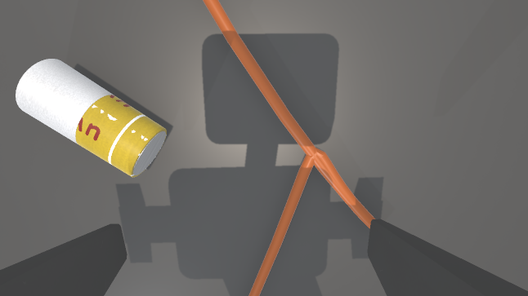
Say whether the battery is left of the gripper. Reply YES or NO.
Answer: YES
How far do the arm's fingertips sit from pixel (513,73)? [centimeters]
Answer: 14
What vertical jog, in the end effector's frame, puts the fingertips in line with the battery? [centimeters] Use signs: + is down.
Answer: -5
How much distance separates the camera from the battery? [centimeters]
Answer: 10
